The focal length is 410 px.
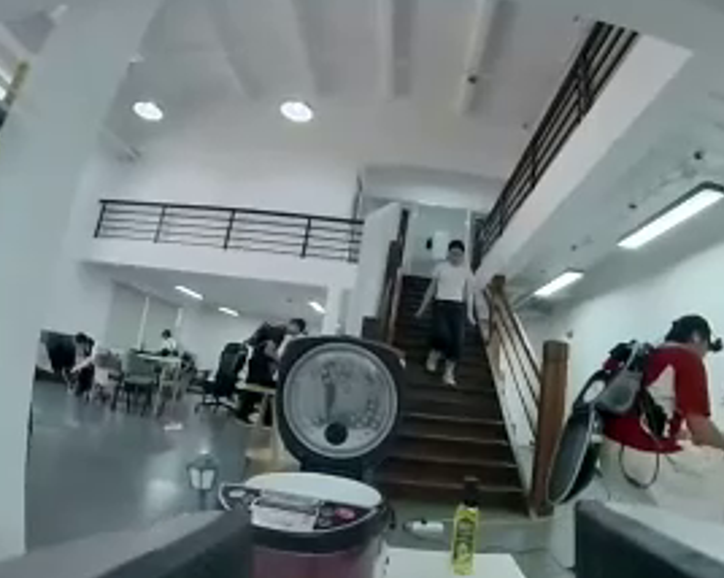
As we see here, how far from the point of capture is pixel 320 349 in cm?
82.8

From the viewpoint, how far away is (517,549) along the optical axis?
6.331 feet

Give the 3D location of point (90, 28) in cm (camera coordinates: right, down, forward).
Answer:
(-101.0, -94.7, 125.2)

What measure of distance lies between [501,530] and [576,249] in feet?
10.016

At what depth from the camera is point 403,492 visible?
273.4 cm

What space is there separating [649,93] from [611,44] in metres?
0.974

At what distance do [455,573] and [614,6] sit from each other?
6.463 ft

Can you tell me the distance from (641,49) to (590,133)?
0.739 m

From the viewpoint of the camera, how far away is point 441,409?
11.994 ft

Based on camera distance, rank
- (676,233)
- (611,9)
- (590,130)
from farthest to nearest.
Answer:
(676,233), (590,130), (611,9)

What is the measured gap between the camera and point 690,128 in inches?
78.55

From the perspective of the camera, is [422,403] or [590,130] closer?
[590,130]

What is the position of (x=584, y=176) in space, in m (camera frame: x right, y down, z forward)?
(1.519, -0.802, 2.527)

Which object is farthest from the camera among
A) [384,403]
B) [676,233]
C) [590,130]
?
[676,233]

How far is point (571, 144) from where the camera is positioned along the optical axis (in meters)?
2.796

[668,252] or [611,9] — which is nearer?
[611,9]

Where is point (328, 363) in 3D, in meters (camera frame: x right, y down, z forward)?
(-0.070, 0.150, 0.824)

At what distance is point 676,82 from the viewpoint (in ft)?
4.918

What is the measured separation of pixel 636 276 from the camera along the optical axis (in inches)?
142.96

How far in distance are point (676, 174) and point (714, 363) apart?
57.98 inches

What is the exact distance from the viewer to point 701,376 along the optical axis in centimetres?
137.4

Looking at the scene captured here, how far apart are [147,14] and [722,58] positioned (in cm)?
244.0
